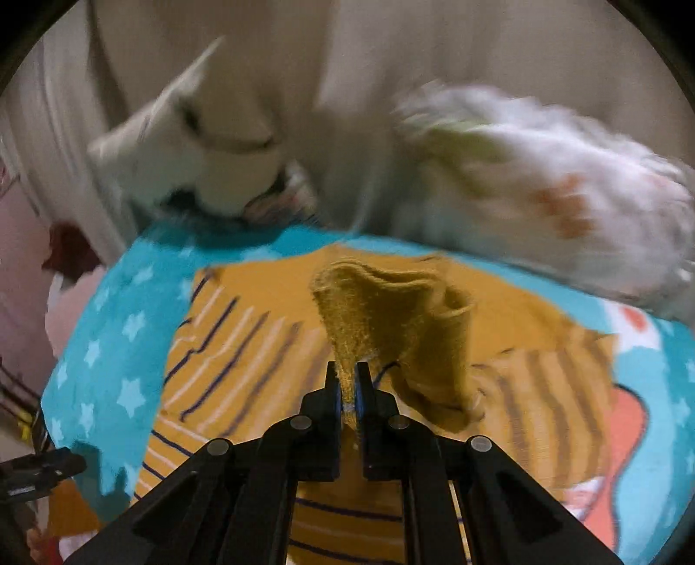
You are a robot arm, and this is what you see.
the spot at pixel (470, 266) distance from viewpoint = 0.27m
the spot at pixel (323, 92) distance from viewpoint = 0.23m
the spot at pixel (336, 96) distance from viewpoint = 0.22m
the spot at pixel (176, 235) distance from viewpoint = 0.39m
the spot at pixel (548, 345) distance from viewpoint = 0.20m
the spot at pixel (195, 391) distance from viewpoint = 0.20m
